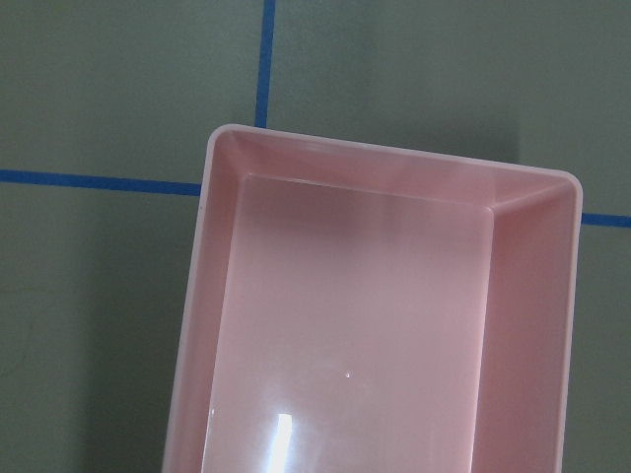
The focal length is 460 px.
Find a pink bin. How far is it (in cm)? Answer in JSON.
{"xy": [378, 312], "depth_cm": 38.3}
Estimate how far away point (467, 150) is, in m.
0.401
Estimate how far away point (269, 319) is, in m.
0.376
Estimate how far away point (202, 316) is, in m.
0.310
